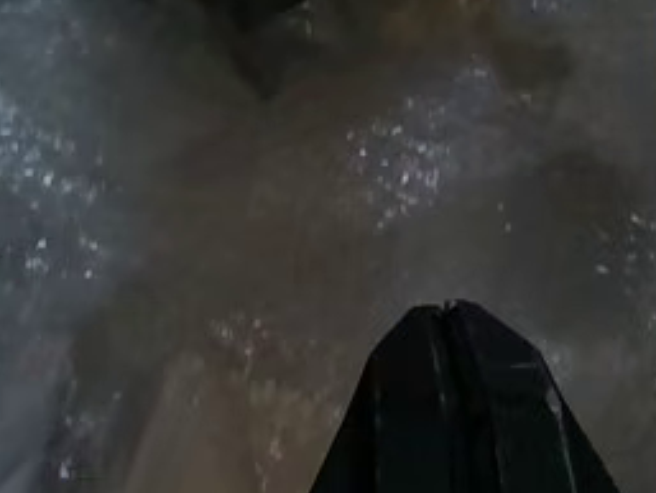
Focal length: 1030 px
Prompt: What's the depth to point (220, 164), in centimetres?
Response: 39.1 cm from the camera.

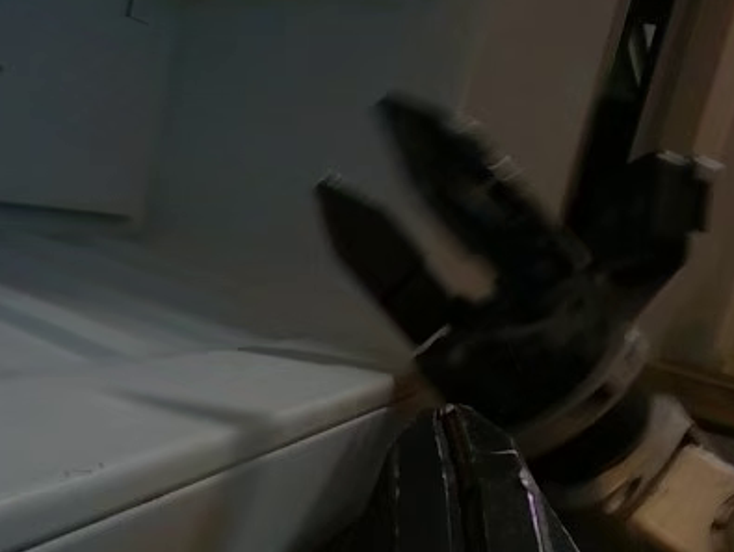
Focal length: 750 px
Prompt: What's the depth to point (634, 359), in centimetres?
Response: 24.3 cm from the camera.

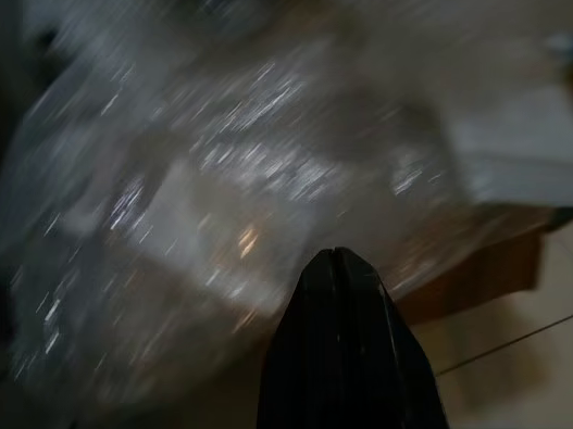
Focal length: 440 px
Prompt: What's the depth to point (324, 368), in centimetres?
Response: 7.1 cm from the camera.

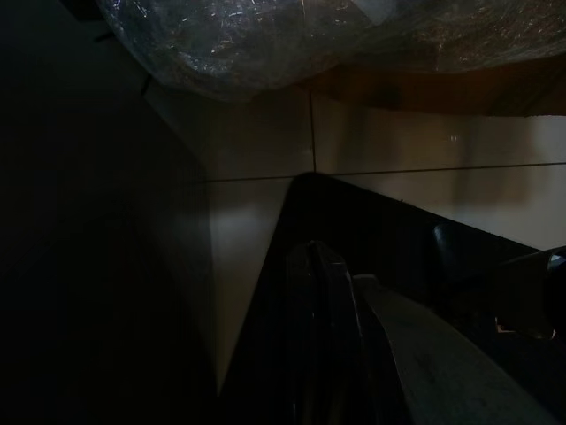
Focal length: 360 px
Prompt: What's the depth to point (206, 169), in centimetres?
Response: 58.7 cm from the camera.

